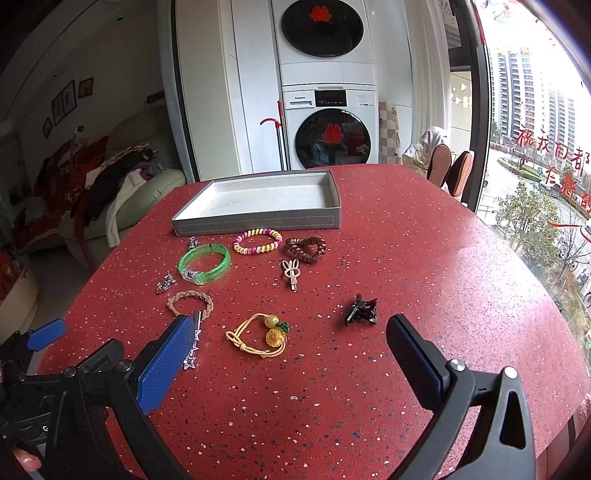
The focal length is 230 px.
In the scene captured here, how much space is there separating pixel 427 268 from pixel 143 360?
0.984ft

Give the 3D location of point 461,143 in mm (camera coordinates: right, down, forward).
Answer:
(1523, -960, 1408)

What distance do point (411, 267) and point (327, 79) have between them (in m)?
1.349

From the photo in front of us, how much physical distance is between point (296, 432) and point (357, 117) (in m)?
1.519

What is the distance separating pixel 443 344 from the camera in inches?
6.54

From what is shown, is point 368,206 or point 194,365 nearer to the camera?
point 194,365

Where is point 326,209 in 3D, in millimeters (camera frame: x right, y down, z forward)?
(55, -63, 329)

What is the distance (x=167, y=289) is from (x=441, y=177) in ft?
3.705

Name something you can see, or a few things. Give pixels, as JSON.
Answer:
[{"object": "yellow sunflower cord", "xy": [264, 336]}]

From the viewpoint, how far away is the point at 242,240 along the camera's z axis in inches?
13.60

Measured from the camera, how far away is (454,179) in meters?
0.839

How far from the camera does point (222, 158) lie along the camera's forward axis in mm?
1163

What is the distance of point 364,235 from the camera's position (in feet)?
1.081

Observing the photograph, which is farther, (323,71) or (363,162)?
(363,162)

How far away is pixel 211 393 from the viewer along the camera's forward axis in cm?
15.8

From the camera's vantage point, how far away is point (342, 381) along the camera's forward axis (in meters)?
0.160

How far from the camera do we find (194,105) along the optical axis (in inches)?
38.18

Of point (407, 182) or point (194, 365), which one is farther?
point (407, 182)
